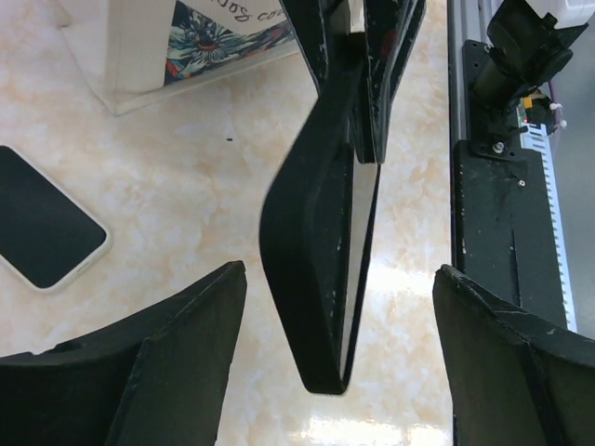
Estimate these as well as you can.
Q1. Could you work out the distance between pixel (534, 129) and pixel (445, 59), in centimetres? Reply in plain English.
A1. The Euclidean distance from pixel (534, 129) to pixel (445, 59) measures 15.7 centimetres.

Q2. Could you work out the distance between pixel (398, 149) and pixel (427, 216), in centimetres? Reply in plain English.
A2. The Euclidean distance from pixel (398, 149) to pixel (427, 216) measures 9.2 centimetres.

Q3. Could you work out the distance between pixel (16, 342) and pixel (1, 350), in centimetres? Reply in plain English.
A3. The Euclidean distance from pixel (16, 342) to pixel (1, 350) measures 1.1 centimetres.

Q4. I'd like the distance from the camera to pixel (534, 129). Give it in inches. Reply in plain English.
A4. Pixel (534, 129) sits 20.0 inches from the camera.

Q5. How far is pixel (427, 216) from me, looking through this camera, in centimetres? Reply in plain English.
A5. From the lens, pixel (427, 216) is about 44.1 centimetres away.

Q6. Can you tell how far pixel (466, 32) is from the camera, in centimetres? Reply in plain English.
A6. In camera coordinates, pixel (466, 32) has a depth of 57.2 centimetres.

